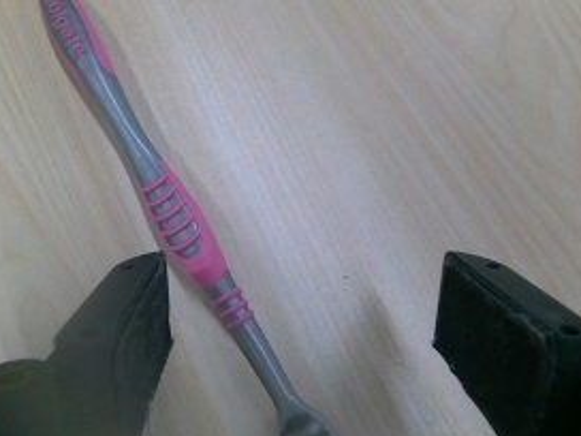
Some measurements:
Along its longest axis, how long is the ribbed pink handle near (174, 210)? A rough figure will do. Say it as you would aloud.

three centimetres

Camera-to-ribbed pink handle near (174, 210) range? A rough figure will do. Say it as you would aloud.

thirteen centimetres

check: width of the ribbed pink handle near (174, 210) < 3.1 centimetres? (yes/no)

yes

